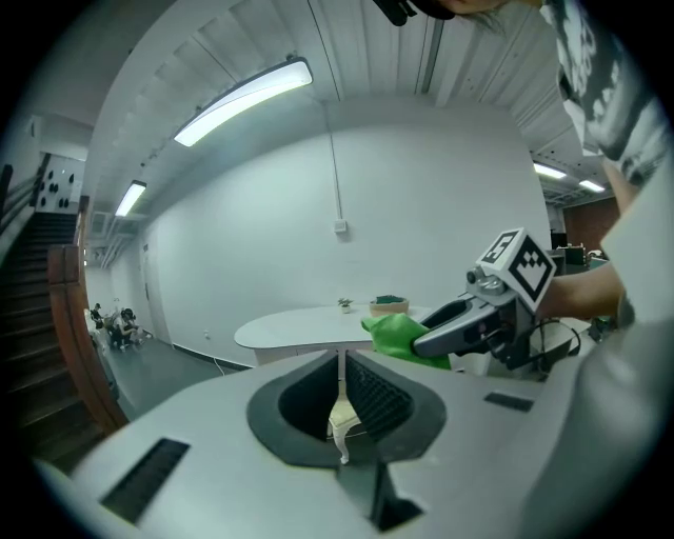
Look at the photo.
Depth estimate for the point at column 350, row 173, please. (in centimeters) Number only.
113.7
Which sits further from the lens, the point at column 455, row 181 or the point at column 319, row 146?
point at column 319, row 146
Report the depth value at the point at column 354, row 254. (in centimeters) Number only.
117.1
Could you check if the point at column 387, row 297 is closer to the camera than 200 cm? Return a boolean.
True
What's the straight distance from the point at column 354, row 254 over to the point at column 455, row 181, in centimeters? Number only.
99.5
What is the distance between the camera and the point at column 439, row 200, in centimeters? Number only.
101.5
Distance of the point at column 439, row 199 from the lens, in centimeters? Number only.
101.4
